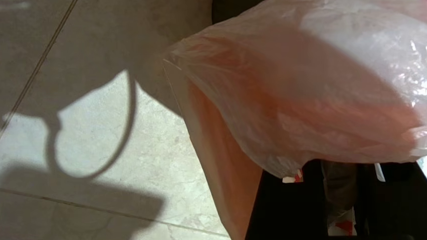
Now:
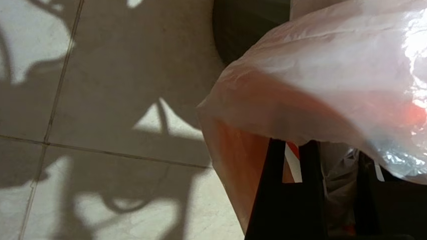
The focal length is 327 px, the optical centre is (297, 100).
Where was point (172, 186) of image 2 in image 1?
[110, 239]
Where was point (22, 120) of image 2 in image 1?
out of view
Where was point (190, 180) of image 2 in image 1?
[129, 235]
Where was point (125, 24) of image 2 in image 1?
[94, 71]
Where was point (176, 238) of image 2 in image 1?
out of view
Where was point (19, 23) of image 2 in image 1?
out of view
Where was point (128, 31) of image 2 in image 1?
[96, 78]
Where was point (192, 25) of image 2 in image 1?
[166, 81]
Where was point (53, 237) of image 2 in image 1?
out of view
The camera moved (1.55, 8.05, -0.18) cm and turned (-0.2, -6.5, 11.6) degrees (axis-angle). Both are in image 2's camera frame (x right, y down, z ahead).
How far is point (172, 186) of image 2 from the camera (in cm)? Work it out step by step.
In image 1: (110, 239)
Lens distortion: small
Without the rotation = (110, 239) rotated by (0.2, 6.5, -11.6) degrees = (186, 260)
Shift in y = 260 - 186 = 74 px
Pixels from centre = 260 - 100 = 160 px
Depth = (focal length × move down - pixels from centre × move ahead) / shift = (327 × 8.05 - 160 × (-0.18)) / 74 = (2632.35 - (-28.8)) / 74 = 2661.15 / 74 = 36.0 cm
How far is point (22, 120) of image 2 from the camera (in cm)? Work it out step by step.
In image 1: out of view, so can't triangulate
Estimated depth ≈ 29.7 cm
